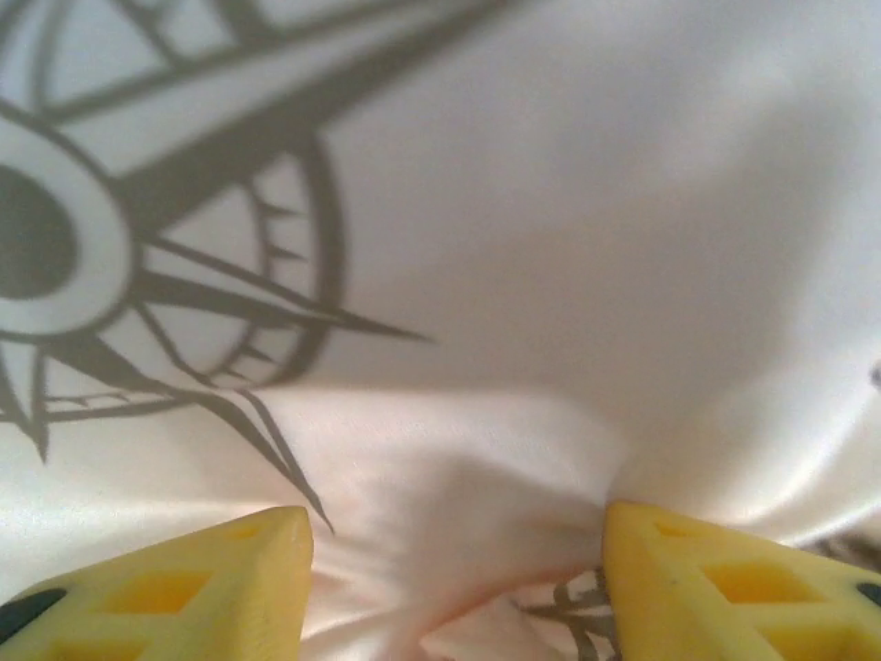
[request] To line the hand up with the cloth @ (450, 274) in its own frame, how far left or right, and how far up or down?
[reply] 0.1 centimeters left; 4.5 centimeters up
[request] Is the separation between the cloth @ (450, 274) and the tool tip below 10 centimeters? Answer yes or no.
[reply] yes
